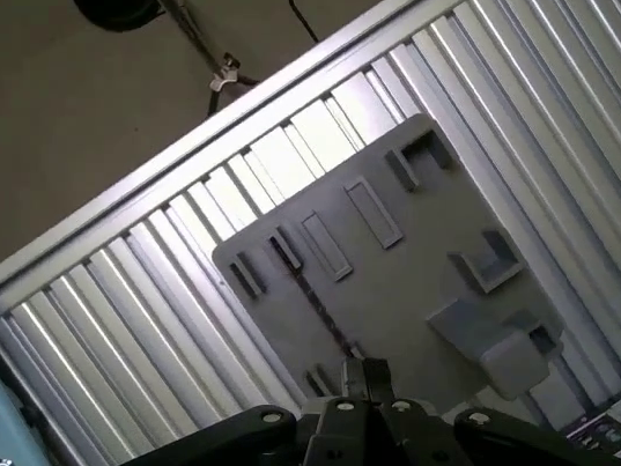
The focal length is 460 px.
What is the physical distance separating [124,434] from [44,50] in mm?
1145

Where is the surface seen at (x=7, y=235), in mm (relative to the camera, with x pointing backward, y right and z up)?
(-1181, -771, -6)

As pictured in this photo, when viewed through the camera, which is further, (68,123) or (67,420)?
(68,123)

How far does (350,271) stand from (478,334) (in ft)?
0.409

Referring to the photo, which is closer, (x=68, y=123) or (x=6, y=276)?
(x=6, y=276)

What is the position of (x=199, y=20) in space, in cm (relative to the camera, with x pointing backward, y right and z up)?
(-118.6, -28.1, 54.0)

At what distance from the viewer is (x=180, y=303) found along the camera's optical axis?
376mm

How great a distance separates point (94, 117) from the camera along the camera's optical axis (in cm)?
117.3

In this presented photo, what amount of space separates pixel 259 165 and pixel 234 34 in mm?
935

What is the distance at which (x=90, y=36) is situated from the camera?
1.176 m

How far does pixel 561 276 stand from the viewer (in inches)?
14.51

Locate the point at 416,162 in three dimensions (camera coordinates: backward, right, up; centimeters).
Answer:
(-36.3, 8.5, 5.6)

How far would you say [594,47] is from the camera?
36.5 cm

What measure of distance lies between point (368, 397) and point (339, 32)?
320 millimetres

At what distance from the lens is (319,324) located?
1.195 ft

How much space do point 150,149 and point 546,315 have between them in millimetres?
1035

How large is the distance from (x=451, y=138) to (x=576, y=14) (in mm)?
143

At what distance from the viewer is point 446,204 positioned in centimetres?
36.3

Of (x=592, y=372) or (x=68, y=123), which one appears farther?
(x=68, y=123)

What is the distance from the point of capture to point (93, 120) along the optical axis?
1.173 m

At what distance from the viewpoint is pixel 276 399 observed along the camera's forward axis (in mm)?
373
